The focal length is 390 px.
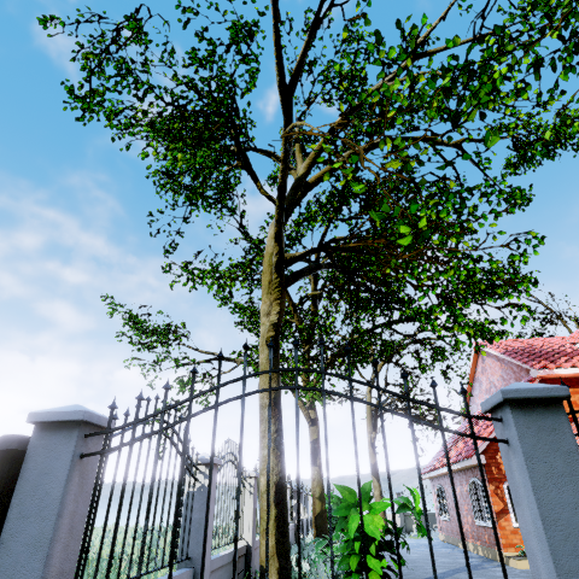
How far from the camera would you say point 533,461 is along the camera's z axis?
2.34 metres

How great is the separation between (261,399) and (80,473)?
581 cm

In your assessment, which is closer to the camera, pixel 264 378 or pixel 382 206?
pixel 382 206

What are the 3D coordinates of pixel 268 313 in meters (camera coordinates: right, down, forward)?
(-0.48, 0.55, 9.28)

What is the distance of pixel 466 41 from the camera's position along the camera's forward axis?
31.0 ft

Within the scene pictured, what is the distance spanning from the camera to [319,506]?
625 inches

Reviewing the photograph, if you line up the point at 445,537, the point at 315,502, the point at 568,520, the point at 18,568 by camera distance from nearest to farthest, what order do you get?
the point at 568,520 < the point at 18,568 < the point at 315,502 < the point at 445,537

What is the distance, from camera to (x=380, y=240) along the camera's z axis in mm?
8979

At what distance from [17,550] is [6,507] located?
333 millimetres

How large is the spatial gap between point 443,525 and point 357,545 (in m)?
16.5

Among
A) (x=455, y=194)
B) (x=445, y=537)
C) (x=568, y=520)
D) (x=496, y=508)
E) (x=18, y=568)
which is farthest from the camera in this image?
(x=445, y=537)

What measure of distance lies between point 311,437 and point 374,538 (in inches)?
382

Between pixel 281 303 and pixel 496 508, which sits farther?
pixel 496 508

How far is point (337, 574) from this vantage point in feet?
35.5

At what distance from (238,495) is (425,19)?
590 cm

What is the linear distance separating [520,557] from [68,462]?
15213 millimetres

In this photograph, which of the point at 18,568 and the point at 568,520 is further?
the point at 18,568

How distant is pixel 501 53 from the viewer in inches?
108

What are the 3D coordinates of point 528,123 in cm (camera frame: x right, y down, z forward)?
(887, -613, 1383)

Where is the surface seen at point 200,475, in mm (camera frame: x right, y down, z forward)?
(-1266, 2687, 5674)

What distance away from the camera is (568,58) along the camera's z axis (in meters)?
2.59

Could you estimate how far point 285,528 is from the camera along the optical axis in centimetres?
733

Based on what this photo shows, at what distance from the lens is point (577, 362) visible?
1537 cm
